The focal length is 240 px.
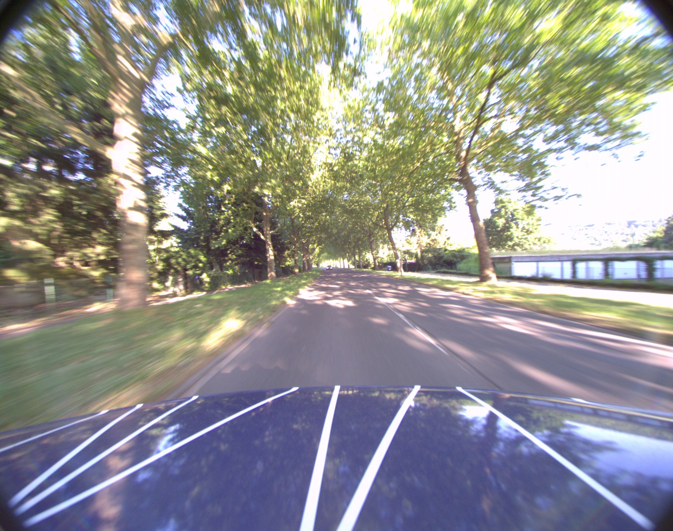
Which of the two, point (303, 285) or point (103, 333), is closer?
point (103, 333)

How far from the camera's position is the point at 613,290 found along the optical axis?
12.2 metres

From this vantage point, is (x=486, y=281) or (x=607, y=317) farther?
(x=486, y=281)

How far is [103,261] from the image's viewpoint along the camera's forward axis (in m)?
14.5

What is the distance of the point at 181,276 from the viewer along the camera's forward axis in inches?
693

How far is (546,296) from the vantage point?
9.32m

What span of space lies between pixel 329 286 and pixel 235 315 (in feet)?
34.8

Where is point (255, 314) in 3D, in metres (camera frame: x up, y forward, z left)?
(-1.45, 7.33, 2.57)

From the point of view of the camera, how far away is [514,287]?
11885mm

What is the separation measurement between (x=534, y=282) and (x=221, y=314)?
66.7 feet

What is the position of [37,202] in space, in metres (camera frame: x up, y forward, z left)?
(3.27, 11.83, 15.02)

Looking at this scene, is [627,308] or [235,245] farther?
[235,245]

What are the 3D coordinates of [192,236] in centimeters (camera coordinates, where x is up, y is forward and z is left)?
(346, 2590, 1596)

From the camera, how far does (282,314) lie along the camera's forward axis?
320 inches

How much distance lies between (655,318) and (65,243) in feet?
72.5

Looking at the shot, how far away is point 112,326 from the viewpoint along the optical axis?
18.5 ft

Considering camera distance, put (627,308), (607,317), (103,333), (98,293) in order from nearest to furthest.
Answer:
(103,333) → (607,317) → (627,308) → (98,293)

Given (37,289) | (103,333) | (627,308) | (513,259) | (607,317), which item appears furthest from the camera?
(513,259)

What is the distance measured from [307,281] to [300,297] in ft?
26.0

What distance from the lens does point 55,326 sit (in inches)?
329

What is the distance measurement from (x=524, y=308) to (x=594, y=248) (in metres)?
35.7

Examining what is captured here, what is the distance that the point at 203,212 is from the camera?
2342cm

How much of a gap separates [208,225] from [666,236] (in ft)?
327
